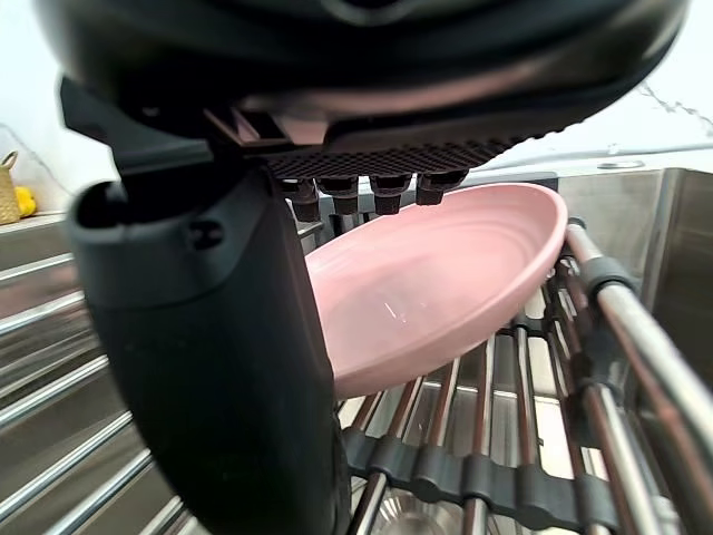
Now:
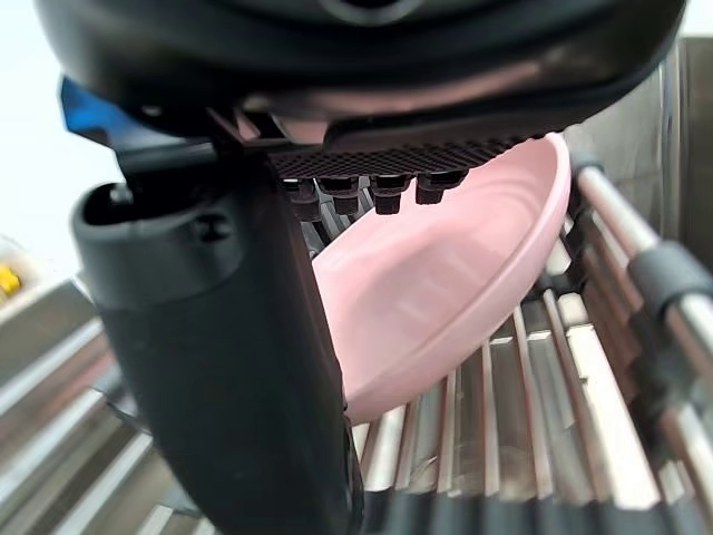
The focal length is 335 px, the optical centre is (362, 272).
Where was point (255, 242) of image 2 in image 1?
on the gripper
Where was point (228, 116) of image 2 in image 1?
on the gripper
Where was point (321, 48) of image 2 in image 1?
on the gripper
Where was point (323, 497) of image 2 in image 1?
on the gripper
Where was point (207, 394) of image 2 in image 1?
on the gripper
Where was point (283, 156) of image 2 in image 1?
on the gripper
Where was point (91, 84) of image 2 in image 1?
on the gripper
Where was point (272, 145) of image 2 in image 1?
on the gripper
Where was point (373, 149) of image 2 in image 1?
on the gripper
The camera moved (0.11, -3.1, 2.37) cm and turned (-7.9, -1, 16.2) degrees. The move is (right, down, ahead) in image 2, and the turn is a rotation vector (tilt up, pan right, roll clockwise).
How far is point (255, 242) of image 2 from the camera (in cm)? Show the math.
In image 1: it moves with the camera, so can't triangulate
Depth by eye ≈ 5.2 cm
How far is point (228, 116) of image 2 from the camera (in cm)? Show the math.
In image 1: it moves with the camera, so can't triangulate
Depth by eye ≈ 4.8 cm
